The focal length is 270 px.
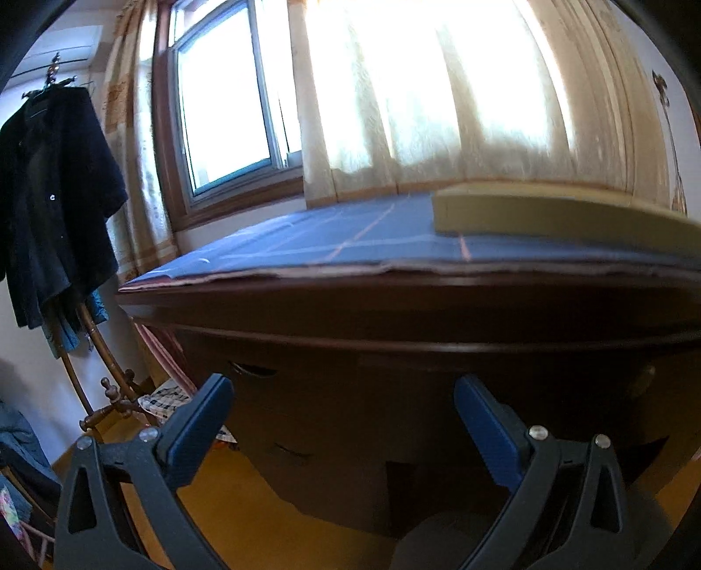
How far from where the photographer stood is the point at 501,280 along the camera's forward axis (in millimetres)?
117

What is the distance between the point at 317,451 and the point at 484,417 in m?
0.319

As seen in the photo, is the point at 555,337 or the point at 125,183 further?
the point at 125,183

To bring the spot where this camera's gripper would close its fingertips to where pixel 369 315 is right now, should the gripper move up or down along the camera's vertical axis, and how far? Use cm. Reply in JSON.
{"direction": "up", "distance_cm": 2.6}

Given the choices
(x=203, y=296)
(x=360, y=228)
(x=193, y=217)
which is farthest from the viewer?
(x=193, y=217)

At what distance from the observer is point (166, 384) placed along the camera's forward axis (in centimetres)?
111.2

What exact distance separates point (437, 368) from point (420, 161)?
0.595 meters

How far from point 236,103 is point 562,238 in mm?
1148

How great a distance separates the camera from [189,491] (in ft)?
2.215

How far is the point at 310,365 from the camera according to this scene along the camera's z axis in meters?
0.250

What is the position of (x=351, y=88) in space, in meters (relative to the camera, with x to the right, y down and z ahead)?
(0.021, -0.547, 0.537)

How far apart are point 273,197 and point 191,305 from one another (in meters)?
0.701

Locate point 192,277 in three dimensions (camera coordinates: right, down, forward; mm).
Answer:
(-136, -20, 215)

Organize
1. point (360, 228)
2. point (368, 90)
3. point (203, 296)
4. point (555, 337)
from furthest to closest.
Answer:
point (368, 90)
point (360, 228)
point (203, 296)
point (555, 337)

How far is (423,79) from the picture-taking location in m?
0.468

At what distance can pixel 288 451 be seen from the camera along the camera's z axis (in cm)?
37.2

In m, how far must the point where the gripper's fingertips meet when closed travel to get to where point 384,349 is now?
0.051

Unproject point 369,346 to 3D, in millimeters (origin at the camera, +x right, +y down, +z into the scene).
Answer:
(18, 31, 177)

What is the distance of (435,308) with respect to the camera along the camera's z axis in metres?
0.138

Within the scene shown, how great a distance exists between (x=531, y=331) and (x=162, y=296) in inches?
12.44

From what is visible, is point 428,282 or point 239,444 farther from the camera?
point 239,444

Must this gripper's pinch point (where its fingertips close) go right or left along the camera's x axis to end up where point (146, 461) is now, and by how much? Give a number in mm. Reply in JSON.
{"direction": "left", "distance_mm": 53}

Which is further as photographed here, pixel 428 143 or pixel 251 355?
pixel 428 143

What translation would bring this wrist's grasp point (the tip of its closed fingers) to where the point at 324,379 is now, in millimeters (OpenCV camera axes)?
(-17, 42, 121)

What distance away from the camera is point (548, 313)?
11.5cm

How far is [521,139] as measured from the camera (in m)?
0.456

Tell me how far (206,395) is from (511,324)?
0.152 m
